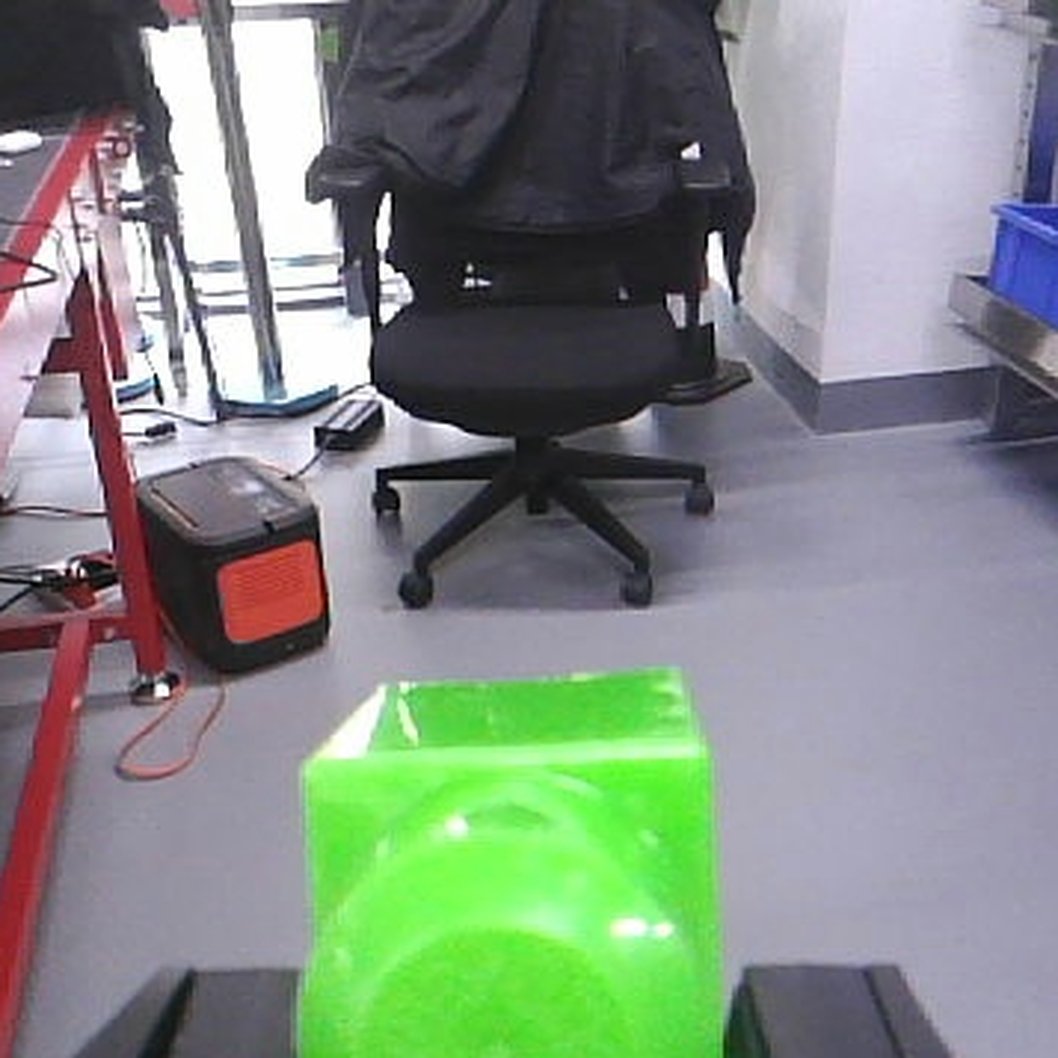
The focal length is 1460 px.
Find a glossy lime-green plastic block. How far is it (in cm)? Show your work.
Pixel: (511, 1015)
Endpoints: (301, 1052), (722, 1044)
Size in pixels = √((722 − 301)² + (1052 − 1044)²) = 421 px
True size ≈ 2.7 cm
Distance from the camera = focal length × true size ÷ size in pixels = 1460 × 2.7 ÷ 421 = 9.4 cm
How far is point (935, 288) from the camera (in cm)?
289.6
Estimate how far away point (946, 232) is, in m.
2.840
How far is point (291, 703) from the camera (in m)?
2.260
